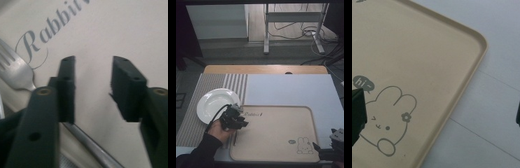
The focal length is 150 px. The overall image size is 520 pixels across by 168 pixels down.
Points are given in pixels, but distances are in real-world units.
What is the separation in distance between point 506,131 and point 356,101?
0.179 meters

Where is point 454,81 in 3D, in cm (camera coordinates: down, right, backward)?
(-0.3, 2.6, -21.7)

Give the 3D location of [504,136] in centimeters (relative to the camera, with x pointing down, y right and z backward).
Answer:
(6.4, 8.2, -18.7)

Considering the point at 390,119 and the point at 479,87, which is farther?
the point at 479,87

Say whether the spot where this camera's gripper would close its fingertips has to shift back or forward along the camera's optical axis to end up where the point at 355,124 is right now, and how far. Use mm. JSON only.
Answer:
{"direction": "back", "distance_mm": 39}

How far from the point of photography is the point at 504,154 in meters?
0.177

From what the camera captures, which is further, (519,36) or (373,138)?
(519,36)

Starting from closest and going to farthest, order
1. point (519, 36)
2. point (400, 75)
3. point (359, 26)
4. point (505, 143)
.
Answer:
point (505, 143) → point (400, 75) → point (359, 26) → point (519, 36)

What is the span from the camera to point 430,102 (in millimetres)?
195

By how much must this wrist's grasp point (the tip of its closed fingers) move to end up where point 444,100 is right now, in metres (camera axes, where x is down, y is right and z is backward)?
(0.015, 0.008, -0.086)

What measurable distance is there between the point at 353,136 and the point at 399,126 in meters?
0.104

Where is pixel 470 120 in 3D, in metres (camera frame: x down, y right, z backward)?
(0.045, 0.042, -0.191)

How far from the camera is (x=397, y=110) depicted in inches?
7.18

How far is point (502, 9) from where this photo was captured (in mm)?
332

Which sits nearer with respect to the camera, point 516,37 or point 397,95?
point 397,95

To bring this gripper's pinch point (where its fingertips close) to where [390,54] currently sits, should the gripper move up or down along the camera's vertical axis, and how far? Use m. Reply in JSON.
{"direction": "up", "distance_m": 0.051}

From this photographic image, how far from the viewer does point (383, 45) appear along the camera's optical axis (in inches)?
9.13

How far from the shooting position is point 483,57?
25.0cm

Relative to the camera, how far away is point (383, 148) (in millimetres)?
159

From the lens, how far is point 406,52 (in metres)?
0.232

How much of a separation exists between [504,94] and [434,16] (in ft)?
0.597

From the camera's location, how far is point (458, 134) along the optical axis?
179 millimetres

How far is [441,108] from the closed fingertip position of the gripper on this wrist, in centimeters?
8.4

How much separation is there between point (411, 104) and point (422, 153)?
0.058m

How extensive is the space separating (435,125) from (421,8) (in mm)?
219

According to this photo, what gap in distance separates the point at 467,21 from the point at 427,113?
201 millimetres

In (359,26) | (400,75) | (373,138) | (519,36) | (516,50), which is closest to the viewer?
(373,138)
